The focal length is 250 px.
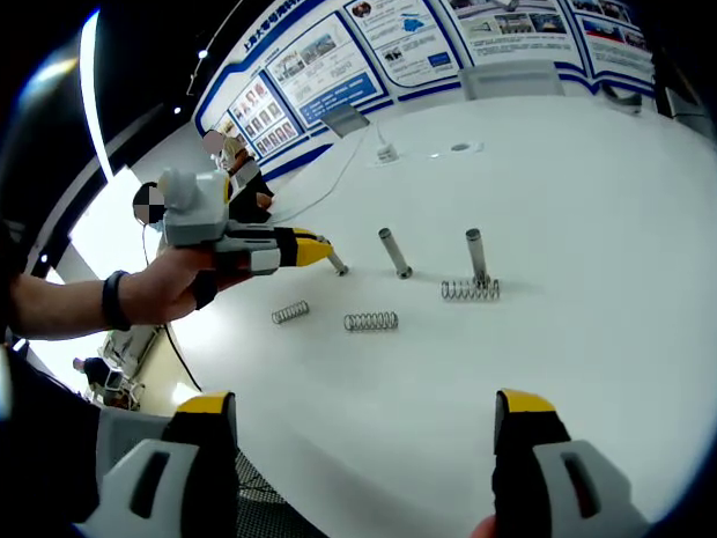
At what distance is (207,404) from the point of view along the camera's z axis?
0.078m

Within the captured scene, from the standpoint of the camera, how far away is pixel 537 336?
138 millimetres

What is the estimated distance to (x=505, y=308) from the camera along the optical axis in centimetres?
16.8

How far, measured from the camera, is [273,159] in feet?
10.594

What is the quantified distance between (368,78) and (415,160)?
2042 mm

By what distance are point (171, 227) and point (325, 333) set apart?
0.615ft

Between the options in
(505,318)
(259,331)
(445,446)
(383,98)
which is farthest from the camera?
(383,98)

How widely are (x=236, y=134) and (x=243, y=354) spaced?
4.066m

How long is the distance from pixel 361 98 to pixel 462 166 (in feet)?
7.310

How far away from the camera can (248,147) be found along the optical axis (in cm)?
325.1

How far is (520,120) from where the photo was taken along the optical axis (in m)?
0.410

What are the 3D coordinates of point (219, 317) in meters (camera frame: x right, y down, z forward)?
(-0.265, 0.089, 0.402)

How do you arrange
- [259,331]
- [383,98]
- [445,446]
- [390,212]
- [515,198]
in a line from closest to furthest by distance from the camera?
[445,446]
[515,198]
[259,331]
[390,212]
[383,98]

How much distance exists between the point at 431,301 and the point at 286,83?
9.938 feet

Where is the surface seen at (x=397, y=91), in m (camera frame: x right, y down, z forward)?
(0.335, -1.628, 1.780)

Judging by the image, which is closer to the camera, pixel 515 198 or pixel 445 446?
pixel 445 446

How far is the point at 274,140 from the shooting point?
2.936 meters

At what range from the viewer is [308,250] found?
0.249m

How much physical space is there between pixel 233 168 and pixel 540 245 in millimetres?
2298

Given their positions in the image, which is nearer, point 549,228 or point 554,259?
point 554,259

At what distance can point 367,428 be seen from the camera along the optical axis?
15.4 cm

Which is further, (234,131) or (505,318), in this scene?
(234,131)

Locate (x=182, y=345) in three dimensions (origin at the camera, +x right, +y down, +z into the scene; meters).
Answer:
(-0.392, 0.162, 0.415)
